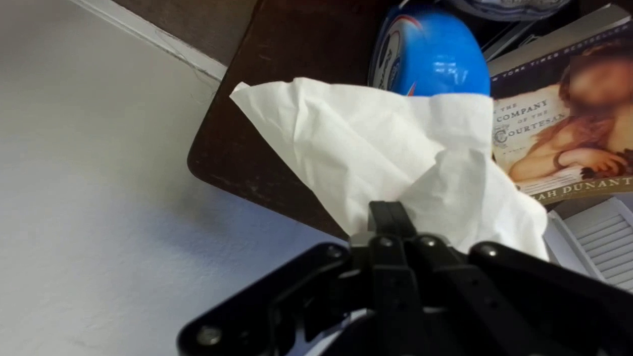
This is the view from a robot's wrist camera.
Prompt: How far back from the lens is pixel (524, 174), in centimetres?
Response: 42.5 centimetres

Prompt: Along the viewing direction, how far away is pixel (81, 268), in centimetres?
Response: 58.1 centimetres

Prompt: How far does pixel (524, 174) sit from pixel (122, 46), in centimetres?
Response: 105.3 centimetres

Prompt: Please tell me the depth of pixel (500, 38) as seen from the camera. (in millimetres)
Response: 378 millimetres

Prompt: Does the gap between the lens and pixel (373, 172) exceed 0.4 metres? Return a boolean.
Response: false

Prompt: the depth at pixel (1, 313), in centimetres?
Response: 49.1 centimetres

